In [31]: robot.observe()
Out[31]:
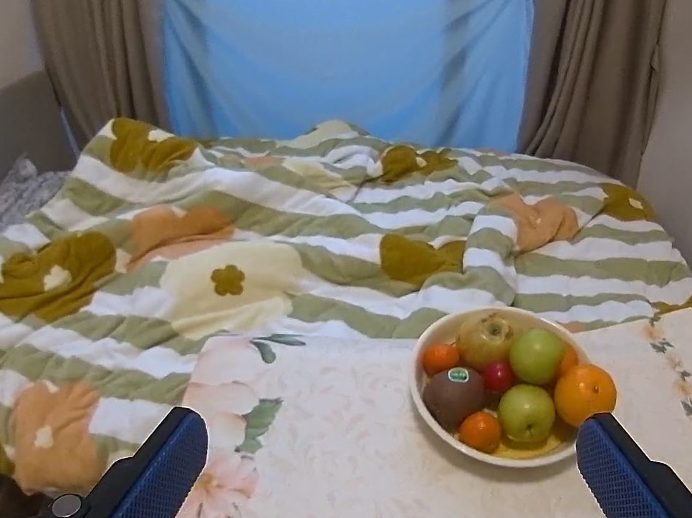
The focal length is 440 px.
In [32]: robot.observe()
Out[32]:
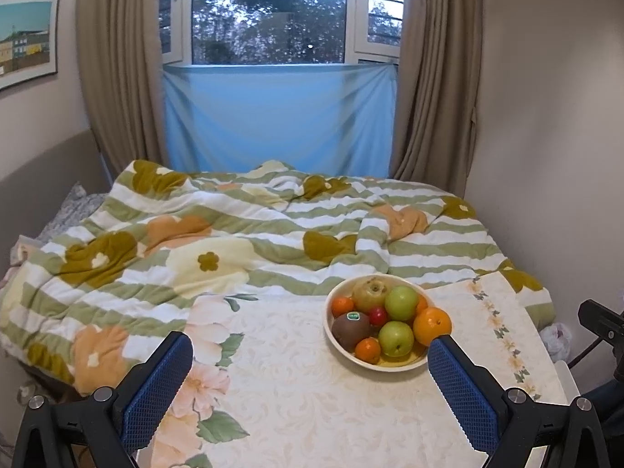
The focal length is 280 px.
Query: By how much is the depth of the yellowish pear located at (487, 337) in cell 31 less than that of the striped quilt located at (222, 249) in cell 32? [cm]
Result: 41.7
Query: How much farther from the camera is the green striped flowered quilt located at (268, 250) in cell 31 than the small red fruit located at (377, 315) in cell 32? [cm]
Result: 43.7
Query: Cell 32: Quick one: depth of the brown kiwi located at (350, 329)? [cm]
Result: 39.5
